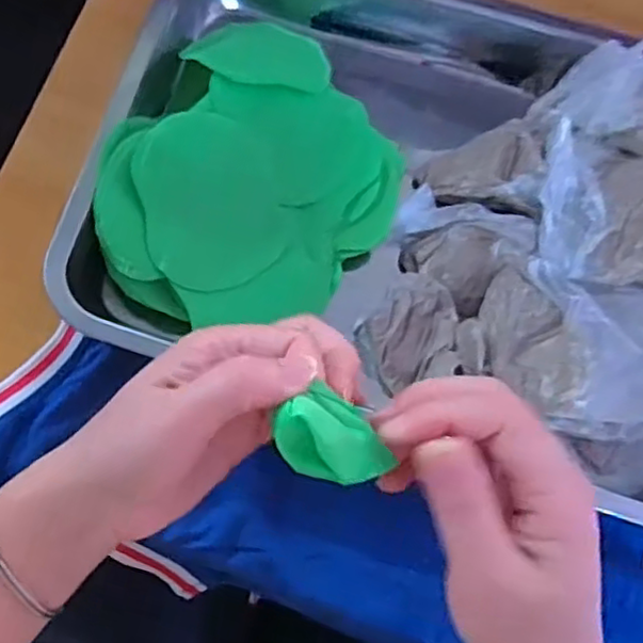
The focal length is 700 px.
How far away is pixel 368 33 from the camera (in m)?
0.507

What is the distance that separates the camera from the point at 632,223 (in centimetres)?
41.0

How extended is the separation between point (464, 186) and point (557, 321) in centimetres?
10.2

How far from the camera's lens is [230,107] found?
0.402 m

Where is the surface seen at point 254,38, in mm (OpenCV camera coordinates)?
(-46, -165, 444)

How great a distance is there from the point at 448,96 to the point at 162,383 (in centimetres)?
31.8

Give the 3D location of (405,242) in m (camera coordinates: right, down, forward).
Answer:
(0.042, -0.042, 0.435)

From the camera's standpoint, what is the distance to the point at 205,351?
260 mm

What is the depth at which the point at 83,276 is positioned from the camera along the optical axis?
362 millimetres

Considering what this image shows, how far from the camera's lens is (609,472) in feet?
1.362

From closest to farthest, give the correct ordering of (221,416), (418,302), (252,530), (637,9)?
1. (221,416)
2. (252,530)
3. (418,302)
4. (637,9)

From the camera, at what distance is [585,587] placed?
10.28 inches

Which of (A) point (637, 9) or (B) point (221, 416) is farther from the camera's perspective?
(A) point (637, 9)

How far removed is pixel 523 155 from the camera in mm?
440

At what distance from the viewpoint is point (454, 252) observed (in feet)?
1.390

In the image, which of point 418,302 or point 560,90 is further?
point 560,90

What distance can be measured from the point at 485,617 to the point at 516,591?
1.6 cm

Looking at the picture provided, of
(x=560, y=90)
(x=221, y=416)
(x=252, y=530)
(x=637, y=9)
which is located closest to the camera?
(x=221, y=416)

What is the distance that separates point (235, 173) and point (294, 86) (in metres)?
0.067

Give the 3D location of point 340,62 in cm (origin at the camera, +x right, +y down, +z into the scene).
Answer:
(0.4, -15.8, 47.5)

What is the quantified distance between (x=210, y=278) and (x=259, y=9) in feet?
0.656

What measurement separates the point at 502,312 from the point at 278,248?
0.392 feet

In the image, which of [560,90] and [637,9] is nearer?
[560,90]
